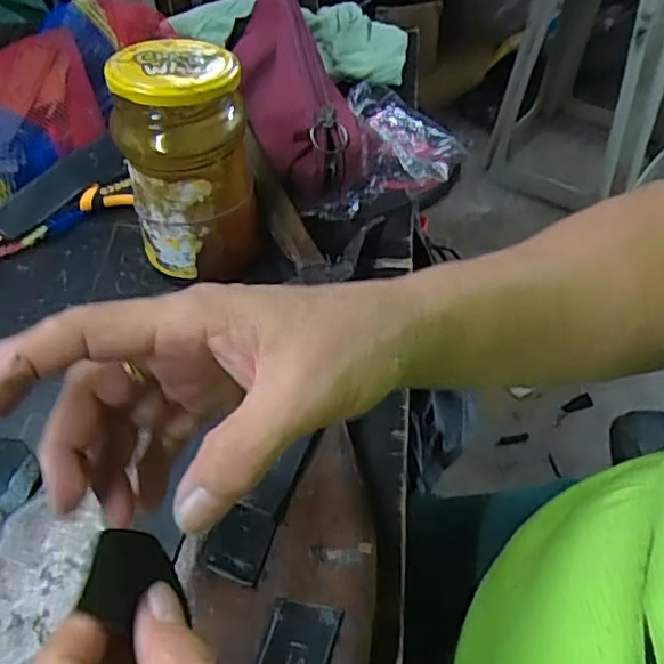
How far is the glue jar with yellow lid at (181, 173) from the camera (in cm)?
41.2
